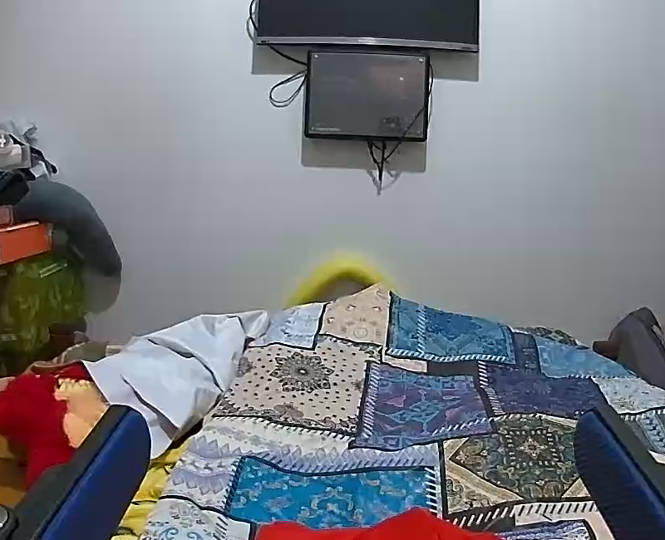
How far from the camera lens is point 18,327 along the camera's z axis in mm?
1406

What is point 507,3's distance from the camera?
1554mm

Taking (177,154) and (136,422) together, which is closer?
(136,422)

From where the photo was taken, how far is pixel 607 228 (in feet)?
5.670

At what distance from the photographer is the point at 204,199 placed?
5.839 ft

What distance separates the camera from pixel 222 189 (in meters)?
1.768

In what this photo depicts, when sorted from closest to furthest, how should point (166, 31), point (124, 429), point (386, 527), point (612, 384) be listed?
1. point (124, 429)
2. point (386, 527)
3. point (612, 384)
4. point (166, 31)

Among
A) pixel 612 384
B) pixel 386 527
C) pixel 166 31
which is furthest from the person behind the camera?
pixel 166 31

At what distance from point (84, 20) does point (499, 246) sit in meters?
1.795

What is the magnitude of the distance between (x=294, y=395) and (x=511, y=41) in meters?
1.438

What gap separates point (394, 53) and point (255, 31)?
18.57 inches

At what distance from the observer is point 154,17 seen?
5.327 feet

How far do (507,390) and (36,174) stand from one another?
5.389ft

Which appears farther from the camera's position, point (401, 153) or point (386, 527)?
point (401, 153)

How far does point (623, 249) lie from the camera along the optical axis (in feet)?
5.724

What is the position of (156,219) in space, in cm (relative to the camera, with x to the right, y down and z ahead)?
(-65.0, -18.4, 180.3)

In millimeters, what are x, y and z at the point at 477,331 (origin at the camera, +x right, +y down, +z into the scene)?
(300, 129, 1027)

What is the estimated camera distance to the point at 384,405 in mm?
830

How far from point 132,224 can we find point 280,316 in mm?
1016

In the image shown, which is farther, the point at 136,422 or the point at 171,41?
the point at 171,41

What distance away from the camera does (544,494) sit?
535mm

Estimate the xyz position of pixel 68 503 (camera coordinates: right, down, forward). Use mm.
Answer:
(-49, 43, 78)

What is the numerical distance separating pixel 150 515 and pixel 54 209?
1.351 meters
